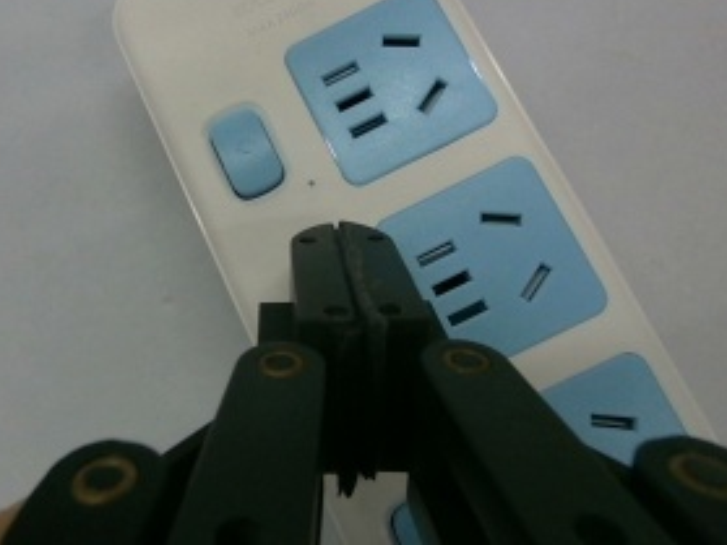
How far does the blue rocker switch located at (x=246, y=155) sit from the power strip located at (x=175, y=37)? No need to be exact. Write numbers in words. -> Thirty-two millimetres.
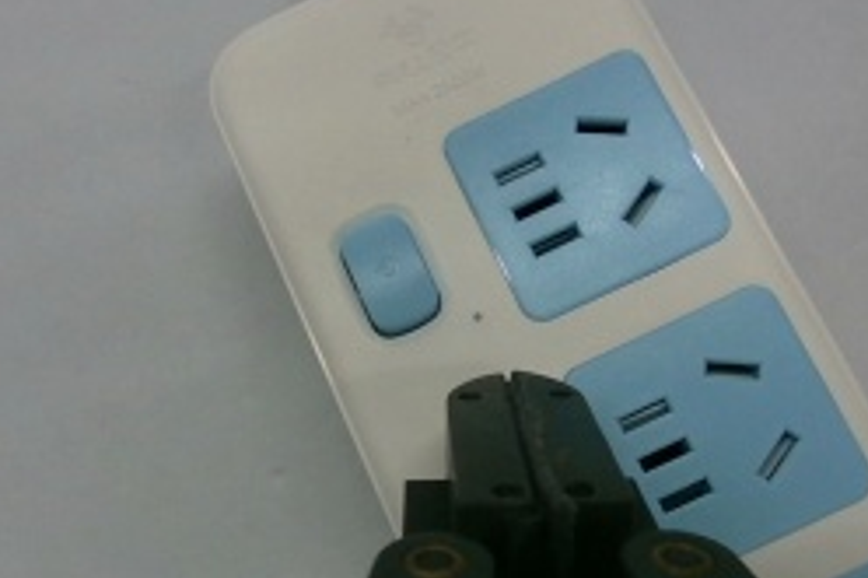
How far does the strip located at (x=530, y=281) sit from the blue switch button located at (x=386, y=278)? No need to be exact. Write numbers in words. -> Twenty-two millimetres.
